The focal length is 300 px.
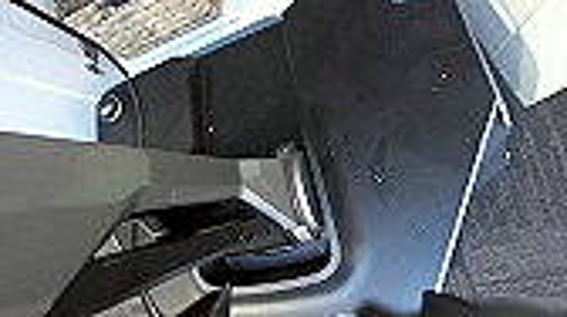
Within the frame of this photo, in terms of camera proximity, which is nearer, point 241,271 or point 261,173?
point 261,173

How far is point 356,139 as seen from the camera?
0.395m

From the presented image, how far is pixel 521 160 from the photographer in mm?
565

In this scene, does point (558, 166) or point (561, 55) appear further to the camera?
point (558, 166)

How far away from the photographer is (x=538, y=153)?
556mm

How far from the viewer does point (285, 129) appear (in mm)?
463

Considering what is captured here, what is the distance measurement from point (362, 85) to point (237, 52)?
0.255m

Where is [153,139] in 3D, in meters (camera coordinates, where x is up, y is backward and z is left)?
(0.038, -0.526, 0.218)

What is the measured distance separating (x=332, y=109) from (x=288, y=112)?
80 mm

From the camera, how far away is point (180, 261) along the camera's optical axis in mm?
175

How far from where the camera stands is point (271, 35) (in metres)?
0.524

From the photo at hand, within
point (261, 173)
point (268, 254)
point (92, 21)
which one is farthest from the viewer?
point (92, 21)

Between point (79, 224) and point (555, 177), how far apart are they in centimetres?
73.8

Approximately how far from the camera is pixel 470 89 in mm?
355

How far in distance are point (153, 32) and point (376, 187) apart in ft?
2.091

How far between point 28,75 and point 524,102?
931 millimetres

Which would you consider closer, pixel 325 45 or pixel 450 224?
pixel 450 224

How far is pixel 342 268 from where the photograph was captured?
372 millimetres

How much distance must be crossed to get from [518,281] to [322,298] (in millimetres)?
449

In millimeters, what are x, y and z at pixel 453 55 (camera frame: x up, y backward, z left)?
(133, -369, -225)

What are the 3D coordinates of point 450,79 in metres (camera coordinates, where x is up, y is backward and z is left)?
(0.102, -0.366, -0.218)

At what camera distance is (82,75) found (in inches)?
27.20

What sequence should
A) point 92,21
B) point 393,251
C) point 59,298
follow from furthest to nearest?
1. point 92,21
2. point 393,251
3. point 59,298
